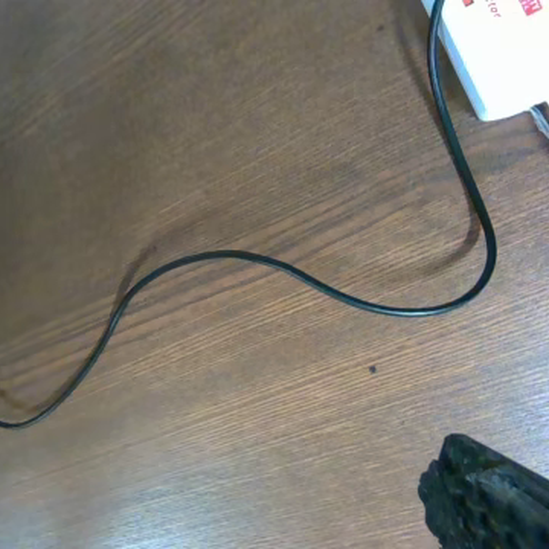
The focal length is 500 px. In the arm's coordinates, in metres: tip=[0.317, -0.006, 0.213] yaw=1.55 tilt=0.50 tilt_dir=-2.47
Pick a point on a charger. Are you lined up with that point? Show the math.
Charger: pixel (523, 44)
Where the gripper would land: (325, 313)
Offset right in the image ≈ 0.096 m
Offset up in the image ≈ 0.141 m
Image right, in the arm's axes = (cos(yaw), sin(yaw)) = (cos(1.55), sin(1.55)) = (0.021, 1.000)
Image up, in the arm's axes = (-sin(yaw), cos(yaw)) = (-1.000, 0.021)
Move = offset right × image right + offset up × image up = 0.096 × (0.021, 1.000) + 0.141 × (-1.000, 0.021) = (-0.139, 0.099) m
Target = tip + move = (0.317, -0.006) + (-0.139, 0.099) = (0.178, 0.093) m
Distance to move = √((-0.139)² + 0.099²) = 0.171 m
Lined up (within 0.02 m)? 0.171 ≥ 0.02, so no
